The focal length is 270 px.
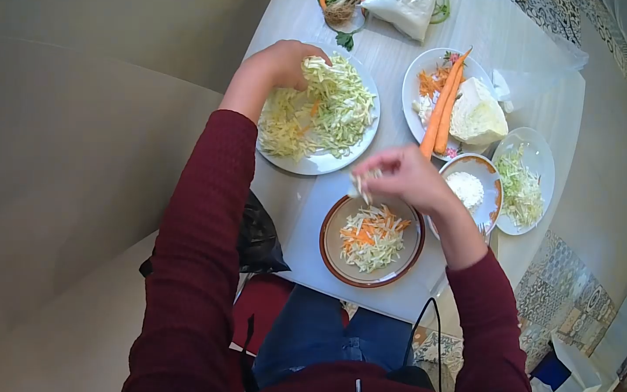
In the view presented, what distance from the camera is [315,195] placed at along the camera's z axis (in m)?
0.486

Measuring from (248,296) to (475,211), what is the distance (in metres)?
0.753

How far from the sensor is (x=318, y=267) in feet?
1.688

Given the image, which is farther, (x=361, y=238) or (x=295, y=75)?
(x=361, y=238)

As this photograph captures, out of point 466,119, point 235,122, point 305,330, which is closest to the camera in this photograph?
point 235,122

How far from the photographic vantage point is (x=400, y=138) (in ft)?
1.499

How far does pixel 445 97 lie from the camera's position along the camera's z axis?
410 millimetres

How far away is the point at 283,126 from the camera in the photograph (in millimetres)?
428

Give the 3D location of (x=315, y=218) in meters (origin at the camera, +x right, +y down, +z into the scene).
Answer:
(0.004, 0.041, 0.493)

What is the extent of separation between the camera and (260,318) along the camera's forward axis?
82.5 cm

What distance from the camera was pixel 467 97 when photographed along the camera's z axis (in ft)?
1.297

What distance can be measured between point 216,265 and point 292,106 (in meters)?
0.303

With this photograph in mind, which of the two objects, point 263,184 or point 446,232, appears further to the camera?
point 263,184

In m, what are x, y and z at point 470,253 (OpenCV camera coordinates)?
(0.199, 0.070, 0.293)

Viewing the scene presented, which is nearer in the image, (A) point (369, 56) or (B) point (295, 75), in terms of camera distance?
(B) point (295, 75)

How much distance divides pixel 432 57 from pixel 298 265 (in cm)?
46.4

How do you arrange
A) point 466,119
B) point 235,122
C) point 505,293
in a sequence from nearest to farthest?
point 235,122, point 505,293, point 466,119

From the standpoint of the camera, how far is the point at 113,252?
1.011 ft

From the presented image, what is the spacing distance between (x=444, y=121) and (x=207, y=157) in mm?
380

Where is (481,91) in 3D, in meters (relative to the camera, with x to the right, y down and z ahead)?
(0.302, -0.182, 0.382)

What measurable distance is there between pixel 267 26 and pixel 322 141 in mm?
236

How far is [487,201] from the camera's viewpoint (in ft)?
1.494

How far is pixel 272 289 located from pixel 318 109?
0.670 metres
